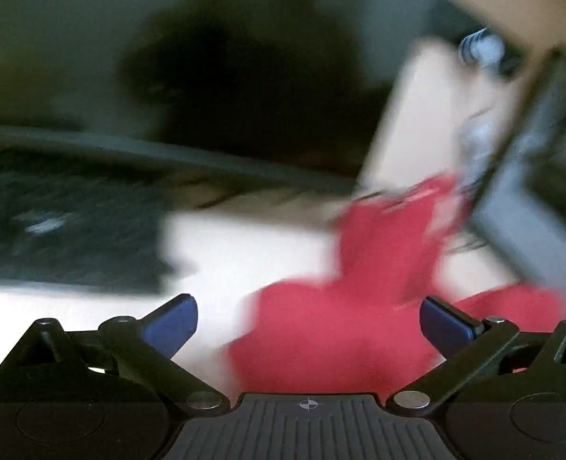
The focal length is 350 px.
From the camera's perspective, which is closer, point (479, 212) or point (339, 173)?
point (339, 173)

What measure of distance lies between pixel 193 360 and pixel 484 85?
27.61 inches

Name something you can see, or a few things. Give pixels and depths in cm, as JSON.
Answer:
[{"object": "red garment", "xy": [382, 250], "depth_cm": 34.3}, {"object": "black keyboard", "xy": [42, 227], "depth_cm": 25.1}]

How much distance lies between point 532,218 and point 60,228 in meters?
0.715

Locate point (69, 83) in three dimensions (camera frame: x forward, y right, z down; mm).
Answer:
(261, -197, -131)

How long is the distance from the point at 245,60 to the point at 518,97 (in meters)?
0.659

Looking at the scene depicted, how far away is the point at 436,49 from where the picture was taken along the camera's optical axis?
0.532 metres

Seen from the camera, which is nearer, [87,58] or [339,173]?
[87,58]

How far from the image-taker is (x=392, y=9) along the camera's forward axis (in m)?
0.290

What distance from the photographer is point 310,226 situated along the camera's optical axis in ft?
1.599

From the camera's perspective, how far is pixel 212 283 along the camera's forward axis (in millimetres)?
328

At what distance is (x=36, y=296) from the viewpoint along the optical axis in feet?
0.746

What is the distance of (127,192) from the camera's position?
0.310m

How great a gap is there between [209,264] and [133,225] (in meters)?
0.090

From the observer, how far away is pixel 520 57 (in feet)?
1.799

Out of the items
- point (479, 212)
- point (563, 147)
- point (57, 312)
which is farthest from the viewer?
point (479, 212)

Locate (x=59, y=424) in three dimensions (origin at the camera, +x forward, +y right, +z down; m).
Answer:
(0.049, -0.043, 0.037)

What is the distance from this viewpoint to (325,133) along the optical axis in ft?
1.148
